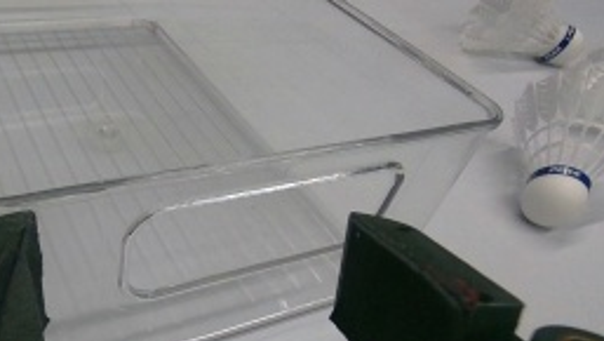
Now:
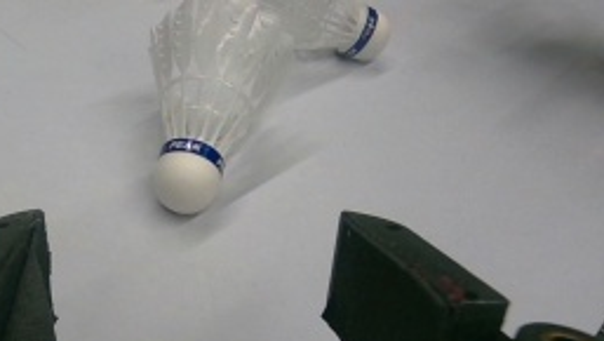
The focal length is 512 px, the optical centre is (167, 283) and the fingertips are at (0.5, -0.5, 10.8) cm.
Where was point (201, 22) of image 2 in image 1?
[593, 79]
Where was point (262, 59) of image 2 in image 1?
out of view
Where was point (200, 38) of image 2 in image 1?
[590, 92]
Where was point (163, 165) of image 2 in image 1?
[538, 184]
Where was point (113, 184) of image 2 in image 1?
[478, 196]
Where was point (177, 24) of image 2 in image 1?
[566, 81]
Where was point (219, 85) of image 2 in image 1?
[603, 130]
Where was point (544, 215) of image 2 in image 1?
out of view
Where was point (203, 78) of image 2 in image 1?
[586, 123]
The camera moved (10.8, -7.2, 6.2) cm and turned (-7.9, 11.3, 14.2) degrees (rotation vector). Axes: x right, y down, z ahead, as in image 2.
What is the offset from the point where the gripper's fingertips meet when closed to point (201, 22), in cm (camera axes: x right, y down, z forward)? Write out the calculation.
In image 1: (593, 79)
Lens distortion: small
Without the rotation = (593, 79) rotated by (7.9, -11.3, -14.2) degrees = (404, -60)
Shift in x = 404 − 201 = 203 px
Pixels from centre = 404 − 167 = 237 px
Depth = (focal length × move right − pixels from centre × move ahead) / shift = (512 × 10.8 − 237 × 6.2) / 203 = (5529.6 − 1469.4) / 203 = 4060.2 / 203 = 20.0 cm
Right of the camera = (x − centre x) × depth / focal length = (201 − 167) × 20.0 / 512 = 1.3 cm
Down from the camera = (y − centre y) × depth / focal length = (22 − 283) × 20.0 / 512 = -10.2 cm
Offset = (right, down, depth) − fingertips = (1.3, -10.2, 20.0) − (0.5, -0.5, 10.8) = (0.8, -9.7, 9.2) cm
Between the fingers? no
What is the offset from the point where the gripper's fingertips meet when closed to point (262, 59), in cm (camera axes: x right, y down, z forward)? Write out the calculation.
In image 1: out of view, so can't triangulate
Estimated depth ≈ 19.8 cm
Right of the camera = (x − centre x) × depth / focal length = (262 − 167) × 19.8 / 512 = 3.7 cm
Down from the camera = (y − centre y) × depth / focal length = (59 − 283) × 19.8 / 512 = -8.7 cm
Offset = (right, down, depth) − fingertips = (3.7, -8.7, 19.8) − (0.5, -0.5, 10.8) = (3.2, -8.2, 9.0) cm
Between the fingers? no
